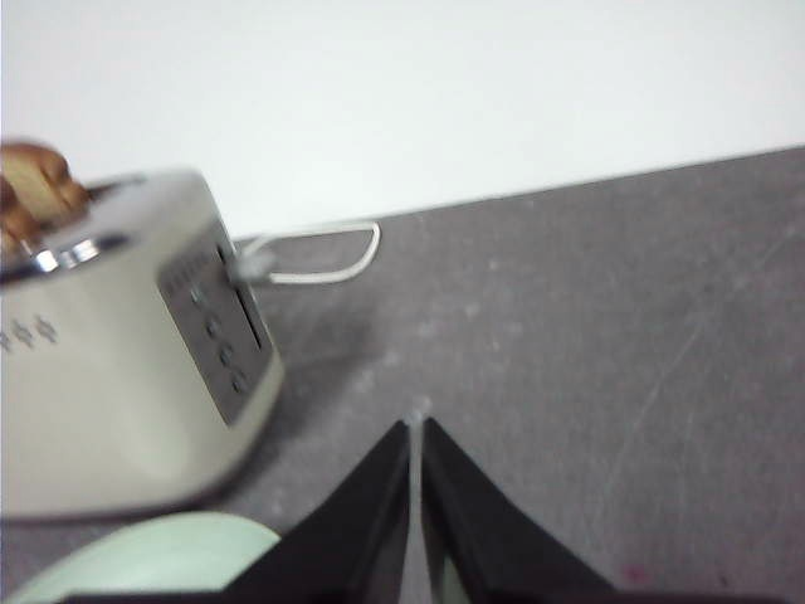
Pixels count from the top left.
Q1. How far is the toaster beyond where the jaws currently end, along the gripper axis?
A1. In the gripper's forward direction, the gap from the tips to the toaster measures 170 millimeters.

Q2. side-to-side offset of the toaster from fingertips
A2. The lateral offset of the toaster from the gripper fingertips is 145 millimeters to the left.

